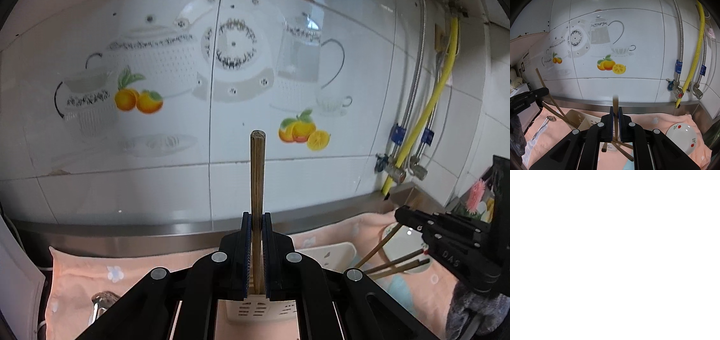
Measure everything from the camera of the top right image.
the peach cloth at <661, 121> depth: 0.319 metres
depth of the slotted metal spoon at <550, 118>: 0.341 metres
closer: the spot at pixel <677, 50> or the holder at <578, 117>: The spot at pixel <677, 50>
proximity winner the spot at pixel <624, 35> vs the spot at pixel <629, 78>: The spot at pixel <624, 35>
